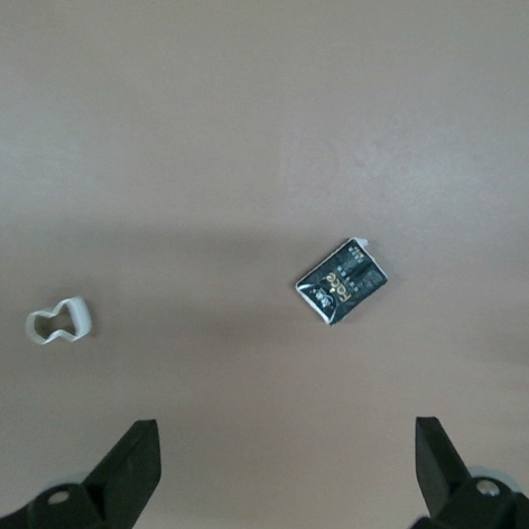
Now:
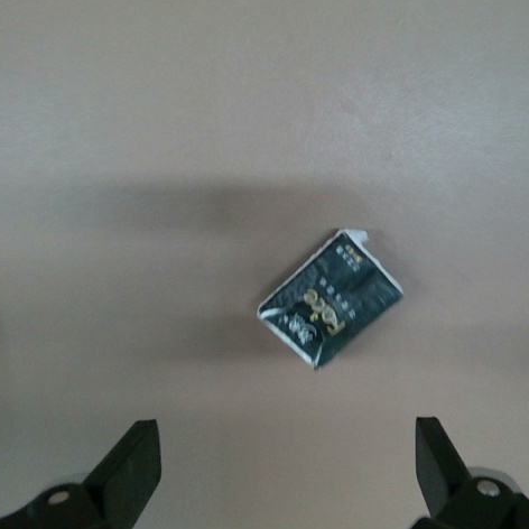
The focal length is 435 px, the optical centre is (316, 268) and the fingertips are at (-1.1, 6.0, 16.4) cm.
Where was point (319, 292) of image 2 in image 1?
[336, 275]
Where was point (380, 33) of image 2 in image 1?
[382, 122]
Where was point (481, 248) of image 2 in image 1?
[438, 255]
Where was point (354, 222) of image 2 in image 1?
[359, 234]
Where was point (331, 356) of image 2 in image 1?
[341, 316]
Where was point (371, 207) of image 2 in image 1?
[370, 226]
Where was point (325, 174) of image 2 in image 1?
[343, 203]
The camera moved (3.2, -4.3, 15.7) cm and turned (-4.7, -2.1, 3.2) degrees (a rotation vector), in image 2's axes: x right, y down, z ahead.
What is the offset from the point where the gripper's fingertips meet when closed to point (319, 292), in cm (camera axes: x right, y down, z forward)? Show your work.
In image 1: (336, 275)
Lens distortion: small
Without the rotation = (336, 275) rotated by (4.7, 2.1, -3.2) degrees = (351, 238)
Parallax in y = 238 - 292 = -54 px
Pixels from centre = 238 - 268 = -30 px
Depth = (focal length * move down - pixels from centre * move ahead) / parallax = (435 * (-4.3) - (-30) * 15.7) / (-54) = (-1870.5 - (-471)) / (-54) = -1399.5 / (-54) = 25.9 cm
Right of the camera = (x - centre x) * depth / focal length = (319 - 316) * 25.9 / 435 = 0.2 cm
Down from the camera = (y - centre y) * depth / focal length = (292 - 268) * 25.9 / 435 = 1.4 cm
Offset = (right, down, depth) - fingertips = (0.2, 1.4, 25.9) - (-1.1, 6.0, 16.4) = (1.3, -4.6, 9.5) cm
Between the fingers? no
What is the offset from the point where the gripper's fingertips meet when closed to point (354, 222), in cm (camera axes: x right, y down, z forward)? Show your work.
In image 1: (359, 234)
Lens distortion: small
Without the rotation = (359, 234) rotated by (4.7, 2.1, -3.2) degrees = (373, 195)
Parallax in y = 195 - 222 = -27 px
Pixels from centre = 195 - 268 = -73 px
Depth = (focal length * move down - pixels from centre * move ahead) / parallax = (435 * (-4.3) - (-73) * 15.7) / (-27) = (-1870.5 - (-1146.1)) / (-27) = -724.4 / (-27) = 26.8 cm
Right of the camera = (x - centre x) * depth / focal length = (354 - 316) * 26.8 / 435 = 2.3 cm
Down from the camera = (y - centre y) * depth / focal length = (222 - 268) * 26.8 / 435 = -2.8 cm
Offset = (right, down, depth) - fingertips = (2.3, -2.8, 26.8) - (-1.1, 6.0, 16.4) = (3.4, -8.8, 10.4) cm
Between the fingers? no
